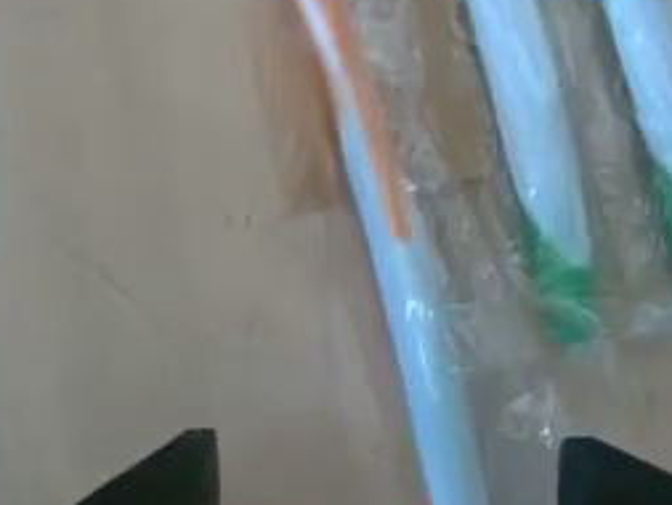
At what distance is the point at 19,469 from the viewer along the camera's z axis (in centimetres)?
12.2

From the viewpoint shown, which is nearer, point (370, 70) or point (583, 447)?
point (583, 447)

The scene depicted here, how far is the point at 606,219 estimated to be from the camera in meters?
0.141

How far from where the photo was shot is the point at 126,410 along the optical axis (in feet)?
0.414

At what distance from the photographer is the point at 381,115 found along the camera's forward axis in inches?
5.64

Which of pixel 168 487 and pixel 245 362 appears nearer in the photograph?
pixel 168 487

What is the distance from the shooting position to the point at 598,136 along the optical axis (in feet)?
0.476

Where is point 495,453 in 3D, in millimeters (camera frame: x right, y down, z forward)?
(24, 30, 129)

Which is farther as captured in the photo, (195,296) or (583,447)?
(195,296)

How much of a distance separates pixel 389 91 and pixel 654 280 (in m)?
0.053

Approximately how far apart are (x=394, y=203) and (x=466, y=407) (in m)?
0.034

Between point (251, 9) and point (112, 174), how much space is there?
1.44 inches

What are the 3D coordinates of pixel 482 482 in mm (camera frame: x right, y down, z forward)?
(22, 34, 126)

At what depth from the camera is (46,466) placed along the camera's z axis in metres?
0.123

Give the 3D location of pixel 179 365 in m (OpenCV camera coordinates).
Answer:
(-0.024, 0.017, 0.129)

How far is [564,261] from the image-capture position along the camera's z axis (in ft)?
0.452

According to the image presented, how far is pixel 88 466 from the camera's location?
124 millimetres

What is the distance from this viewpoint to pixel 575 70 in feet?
0.487

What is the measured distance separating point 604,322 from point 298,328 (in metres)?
0.048
